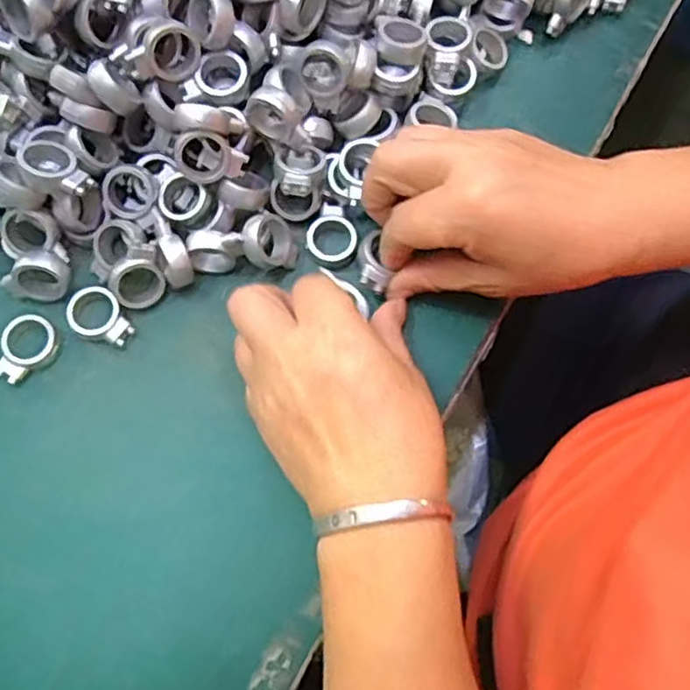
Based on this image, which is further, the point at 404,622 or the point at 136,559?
the point at 136,559

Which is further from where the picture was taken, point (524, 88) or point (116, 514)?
point (524, 88)

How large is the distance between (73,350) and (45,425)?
0.127ft

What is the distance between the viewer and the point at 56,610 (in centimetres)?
30.1

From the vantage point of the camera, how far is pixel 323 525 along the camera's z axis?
0.852 feet

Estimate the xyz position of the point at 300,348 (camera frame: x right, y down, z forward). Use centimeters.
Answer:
(-1.8, 0.1, 26.9)

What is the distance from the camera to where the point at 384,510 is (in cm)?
24.9

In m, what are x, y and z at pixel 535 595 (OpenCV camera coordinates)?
(0.089, 0.117, 0.311)

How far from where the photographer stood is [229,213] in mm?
337

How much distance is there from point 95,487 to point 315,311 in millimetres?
138

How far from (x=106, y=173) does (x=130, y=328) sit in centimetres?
7.7

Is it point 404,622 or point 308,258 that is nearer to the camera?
point 404,622

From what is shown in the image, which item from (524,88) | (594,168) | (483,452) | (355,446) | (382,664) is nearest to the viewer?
(382,664)

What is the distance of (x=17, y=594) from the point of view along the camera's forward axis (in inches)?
11.89

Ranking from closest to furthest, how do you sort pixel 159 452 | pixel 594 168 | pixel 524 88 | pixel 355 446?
pixel 355 446 < pixel 594 168 < pixel 159 452 < pixel 524 88

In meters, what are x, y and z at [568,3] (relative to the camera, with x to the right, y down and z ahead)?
(0.122, -0.187, 0.366)

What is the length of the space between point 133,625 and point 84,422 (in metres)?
0.097

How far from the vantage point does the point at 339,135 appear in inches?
13.97

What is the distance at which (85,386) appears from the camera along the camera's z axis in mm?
329

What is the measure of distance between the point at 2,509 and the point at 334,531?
0.167 m

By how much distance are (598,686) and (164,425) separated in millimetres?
213

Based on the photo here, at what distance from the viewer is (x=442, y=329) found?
34.0 cm

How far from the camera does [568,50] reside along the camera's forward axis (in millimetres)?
381
